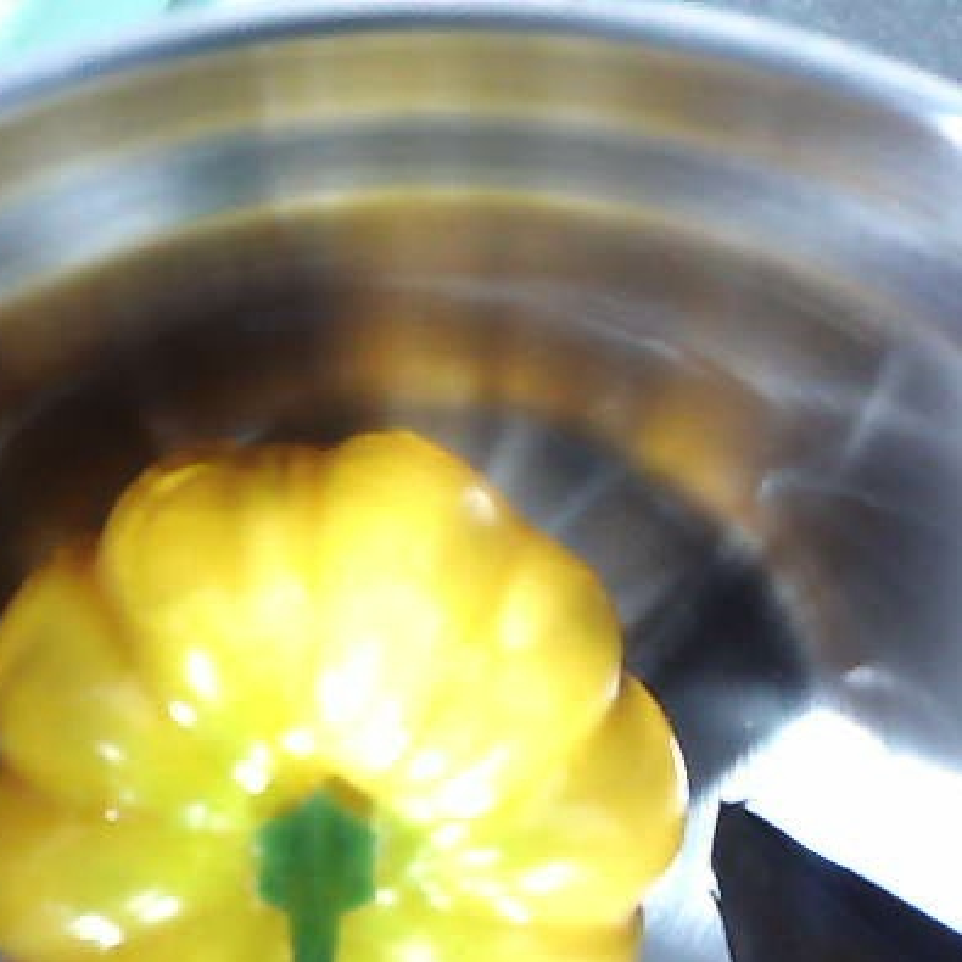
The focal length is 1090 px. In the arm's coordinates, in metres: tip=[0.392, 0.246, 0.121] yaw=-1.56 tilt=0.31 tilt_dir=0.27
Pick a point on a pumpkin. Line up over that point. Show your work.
Pumpkin: pixel (315, 780)
Spot straight below the gripper: (342, 844)
Offset right in the image ≈ -0.001 m
Offset up in the image ≈ 0.014 m
Image right, in the arm's axes = (cos(yaw), sin(yaw)) = (cos(-1.56), sin(-1.56)) = (0.011, -1.000)
Image up, in the arm's axes = (-sin(yaw), cos(yaw)) = (1.000, 0.011)
Move = offset right * image right + offset up * image up = -0.001 * (0.011, -1.000) + 0.014 * (1.000, 0.011) = (0.014, 0.001) m
New position = tip + move = (0.392, 0.246) + (0.014, 0.001) = (0.406, 0.247) m
Distance to move = sqrt(0.014^2 + 0.001^2) = 0.014 m
Lined up before moving (within 0.02 m)? 0.014 < 0.02, so yes
